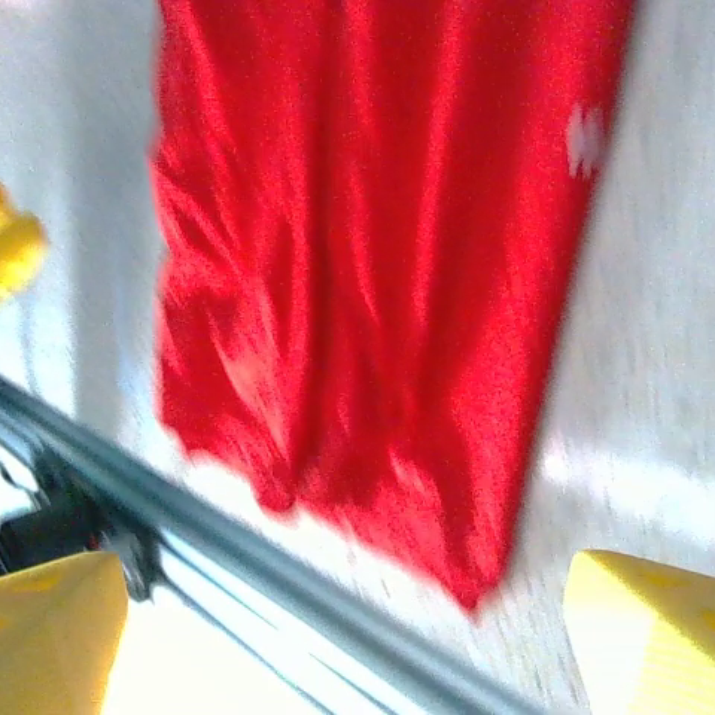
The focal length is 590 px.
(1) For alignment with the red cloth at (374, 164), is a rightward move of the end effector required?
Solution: yes
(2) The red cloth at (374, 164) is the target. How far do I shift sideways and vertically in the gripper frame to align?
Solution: right: 12 mm; up: 43 mm
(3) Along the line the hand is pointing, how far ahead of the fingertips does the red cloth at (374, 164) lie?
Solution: about 155 mm
